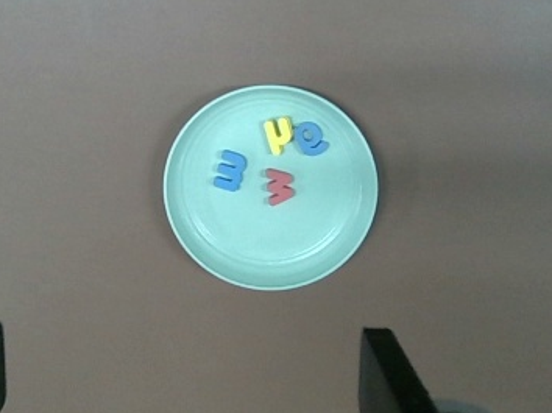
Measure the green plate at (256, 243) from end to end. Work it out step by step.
True size ≈ 19.9 cm
Endpoints: (164, 187), (378, 187)
Size in the image = 378 − 164 = 214 px
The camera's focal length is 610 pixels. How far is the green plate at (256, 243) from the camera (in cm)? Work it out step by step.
Distance = focal length × true size ÷ size in the image = 610 × 19.9 ÷ 214 = 56.7 cm
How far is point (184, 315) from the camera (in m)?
0.62
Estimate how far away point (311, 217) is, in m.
0.58
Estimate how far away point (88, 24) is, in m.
0.57
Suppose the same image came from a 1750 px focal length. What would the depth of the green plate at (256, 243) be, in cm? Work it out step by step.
Distance = focal length × true size ÷ size in the image = 1750 × 19.9 ÷ 214 = 162.7 cm
